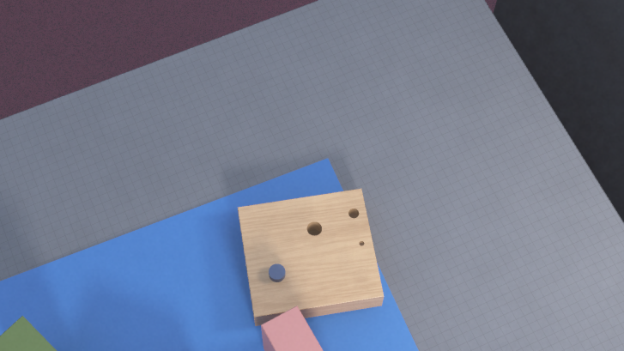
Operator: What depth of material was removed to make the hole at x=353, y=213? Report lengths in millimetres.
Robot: 14 mm.
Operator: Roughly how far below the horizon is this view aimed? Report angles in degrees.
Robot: 66°.
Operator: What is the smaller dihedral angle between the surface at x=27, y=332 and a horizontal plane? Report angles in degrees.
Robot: 0°.
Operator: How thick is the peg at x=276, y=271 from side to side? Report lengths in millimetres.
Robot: 18 mm.
